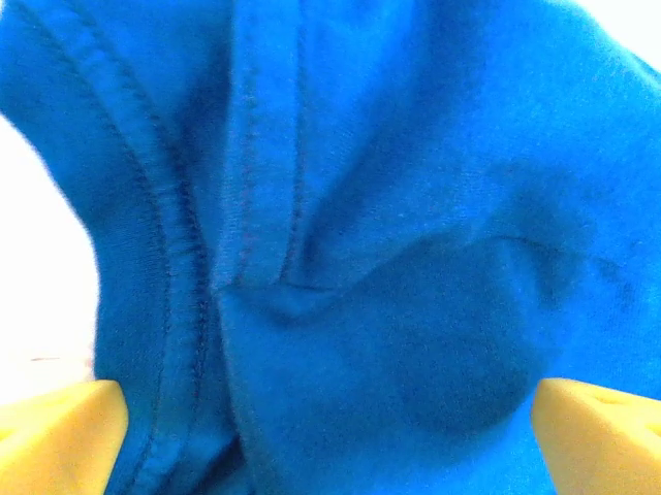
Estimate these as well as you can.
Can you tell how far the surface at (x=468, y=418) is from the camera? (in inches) around 3.9 in
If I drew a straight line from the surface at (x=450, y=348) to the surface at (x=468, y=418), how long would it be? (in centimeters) around 1.9 cm
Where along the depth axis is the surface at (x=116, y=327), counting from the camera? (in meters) around 0.089 m
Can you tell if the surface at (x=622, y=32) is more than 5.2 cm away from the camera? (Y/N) Y
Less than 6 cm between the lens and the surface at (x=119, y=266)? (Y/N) N
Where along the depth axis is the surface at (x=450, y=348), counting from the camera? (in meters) around 0.098 m
